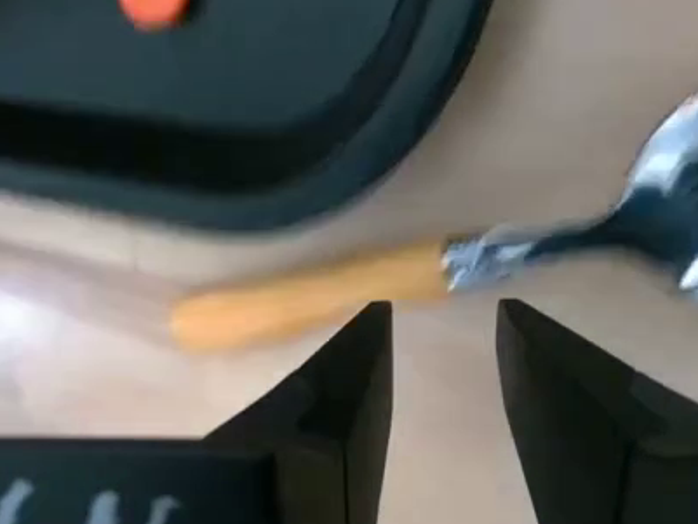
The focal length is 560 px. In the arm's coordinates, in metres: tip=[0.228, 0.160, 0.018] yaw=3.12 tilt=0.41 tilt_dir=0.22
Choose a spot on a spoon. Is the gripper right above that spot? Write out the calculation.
Spoon: pixel (592, 232)
Where the gripper would land: (472, 272)
Gap right in the picture ≈ 0.024 m
Gap up in the picture ≈ 0.015 m
Picture right, in the arm's axes = (cos(yaw), sin(yaw)) = (cos(3.12), sin(3.12)) = (-1.000, 0.022)
Picture up, in the arm's axes = (-sin(yaw), cos(yaw)) = (-0.022, -1.000)
Move = gap right * picture right + gap up * picture up = 0.024 * (-1.000, 0.022) + 0.015 * (-0.022, -1.000) = (-0.024, -0.014) m
Goal = tip + move = (0.228, 0.160) + (-0.024, -0.014) = (0.204, 0.146) m
Distance to move = sqrt((-0.024)^2 + (-0.014)^2) = 0.028 m
Lined up (within 0.02 m)? 0.028 >= 0.02, so no
